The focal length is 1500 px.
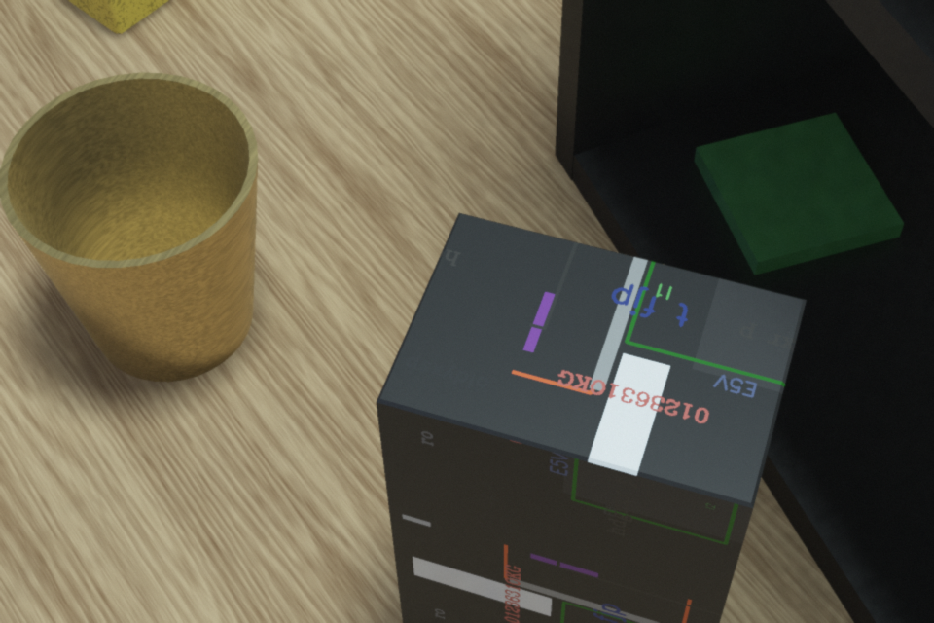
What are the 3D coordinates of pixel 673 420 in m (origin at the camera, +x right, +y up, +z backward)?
(0.049, -0.026, -0.355)

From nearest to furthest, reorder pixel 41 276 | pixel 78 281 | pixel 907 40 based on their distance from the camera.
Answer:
pixel 907 40 < pixel 78 281 < pixel 41 276

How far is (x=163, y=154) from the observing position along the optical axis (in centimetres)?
56.9

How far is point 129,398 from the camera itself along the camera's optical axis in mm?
570

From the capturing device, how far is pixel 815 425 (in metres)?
0.54

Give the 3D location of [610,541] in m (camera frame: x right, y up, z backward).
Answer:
(0.036, -0.058, -0.378)

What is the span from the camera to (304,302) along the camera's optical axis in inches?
23.42

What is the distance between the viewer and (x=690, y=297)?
1.235 ft

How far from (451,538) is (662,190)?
9.53 inches

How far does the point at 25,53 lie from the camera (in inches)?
26.72

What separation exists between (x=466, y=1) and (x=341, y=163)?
0.11m

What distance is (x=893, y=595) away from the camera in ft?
1.64

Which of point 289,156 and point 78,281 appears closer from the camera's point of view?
point 78,281

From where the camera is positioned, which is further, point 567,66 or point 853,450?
point 567,66

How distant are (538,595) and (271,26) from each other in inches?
14.10

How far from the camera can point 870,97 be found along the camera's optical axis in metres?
0.63

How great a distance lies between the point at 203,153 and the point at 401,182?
0.324 ft
